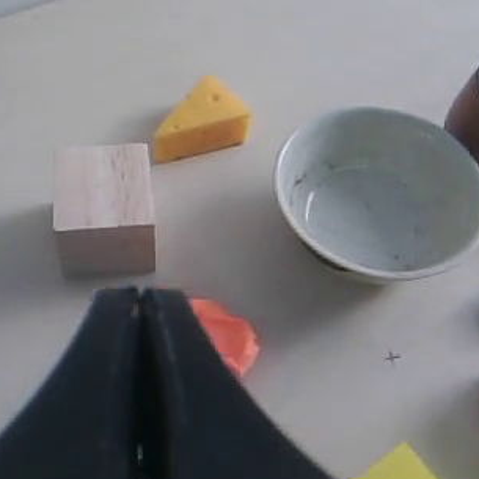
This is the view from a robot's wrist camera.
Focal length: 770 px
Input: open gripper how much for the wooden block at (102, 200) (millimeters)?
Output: Approximately 60 millimeters.
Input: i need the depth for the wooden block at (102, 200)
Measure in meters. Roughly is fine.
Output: Approximately 0.47 meters.
